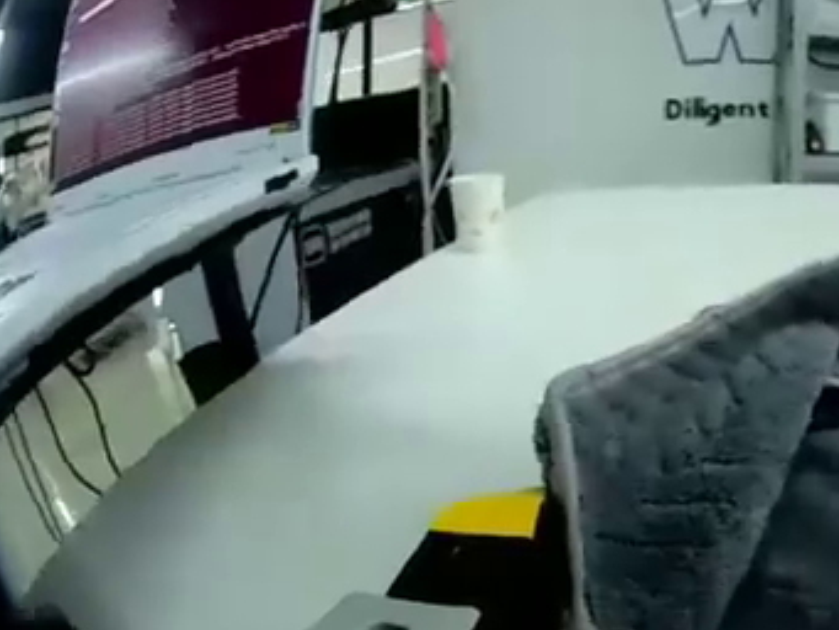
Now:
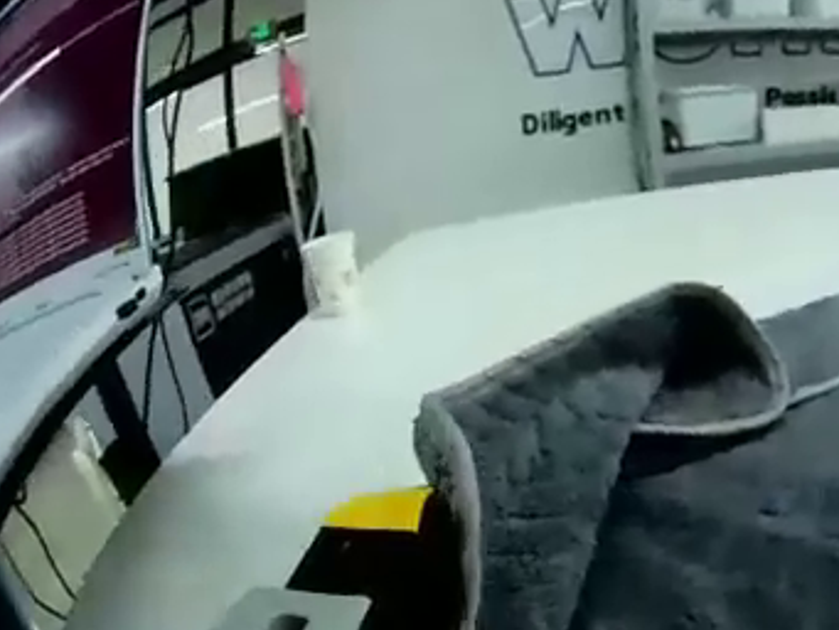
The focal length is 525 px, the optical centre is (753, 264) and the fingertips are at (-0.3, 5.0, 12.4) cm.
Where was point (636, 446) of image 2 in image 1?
[825, 398]
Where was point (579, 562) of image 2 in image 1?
[764, 507]
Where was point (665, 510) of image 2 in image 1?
out of view
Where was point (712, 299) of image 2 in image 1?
out of view
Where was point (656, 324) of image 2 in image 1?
out of view
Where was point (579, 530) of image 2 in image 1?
[769, 475]
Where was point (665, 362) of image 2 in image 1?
out of view
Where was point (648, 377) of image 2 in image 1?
[833, 334]
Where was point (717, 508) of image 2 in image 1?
out of view
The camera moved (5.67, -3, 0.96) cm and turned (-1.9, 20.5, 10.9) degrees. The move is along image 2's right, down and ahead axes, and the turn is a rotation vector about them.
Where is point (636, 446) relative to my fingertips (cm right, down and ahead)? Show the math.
Same point in image 1: (825, 398)
Lens distortion: too large to triangulate
Depth by eye ≈ 22.7 cm
Right of the camera ≈ -5.4 cm
Down from the camera ≈ 8.4 cm
Offset = (right, down, depth) - fingertips = (-5.4, 8.4, 22.7) - (-0.3, 5.0, 12.4) = (-5.1, 3.4, 10.3) cm
Is that point where the fingertips would close? no
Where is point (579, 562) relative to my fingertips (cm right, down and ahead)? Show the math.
Same point in image 1: (764, 507)
Lens distortion: too large to triangulate
Depth by eye ≈ 15.6 cm
Right of the camera ≈ -6.1 cm
Down from the camera ≈ 10.5 cm
Offset = (right, down, depth) - fingertips = (-6.1, 10.5, 15.6) - (-0.3, 5.0, 12.4) = (-5.8, 5.5, 3.2) cm
Is that point where the fingertips would close? no
